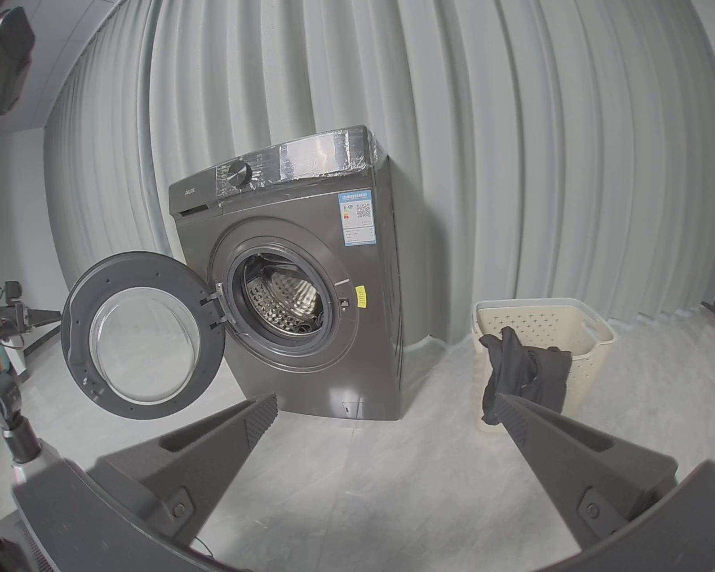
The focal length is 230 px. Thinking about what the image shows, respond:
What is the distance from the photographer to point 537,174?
2.198ft

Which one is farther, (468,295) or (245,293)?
(468,295)

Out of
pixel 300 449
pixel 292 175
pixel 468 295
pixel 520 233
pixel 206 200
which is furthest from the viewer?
pixel 468 295

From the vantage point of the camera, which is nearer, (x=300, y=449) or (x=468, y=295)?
(x=300, y=449)

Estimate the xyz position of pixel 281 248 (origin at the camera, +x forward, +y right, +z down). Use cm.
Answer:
(54.4, -18.2, -8.9)

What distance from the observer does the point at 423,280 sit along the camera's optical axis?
969 millimetres

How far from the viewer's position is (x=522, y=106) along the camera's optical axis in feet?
1.90

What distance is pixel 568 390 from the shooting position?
1.491ft

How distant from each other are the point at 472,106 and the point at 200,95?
3.902 ft

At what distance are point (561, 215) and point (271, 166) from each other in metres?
1.04

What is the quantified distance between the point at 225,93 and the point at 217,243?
34.18 inches

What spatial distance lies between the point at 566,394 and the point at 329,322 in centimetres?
69.5

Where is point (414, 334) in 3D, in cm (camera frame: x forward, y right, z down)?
(105.1, 26.3, 22.7)

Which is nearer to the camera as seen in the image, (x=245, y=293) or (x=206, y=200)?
(x=206, y=200)

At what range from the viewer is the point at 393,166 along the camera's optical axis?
770 mm

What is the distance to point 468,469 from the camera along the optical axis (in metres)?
0.51

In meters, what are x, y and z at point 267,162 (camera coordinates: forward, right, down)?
(0.460, -0.202, -0.267)

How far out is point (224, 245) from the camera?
22.98 inches

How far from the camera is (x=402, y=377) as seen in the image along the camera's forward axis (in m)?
0.90

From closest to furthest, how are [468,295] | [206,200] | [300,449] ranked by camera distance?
[206,200], [300,449], [468,295]

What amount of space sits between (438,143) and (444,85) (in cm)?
21.5

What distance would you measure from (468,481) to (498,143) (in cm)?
109.8

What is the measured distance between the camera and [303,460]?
24.89 inches
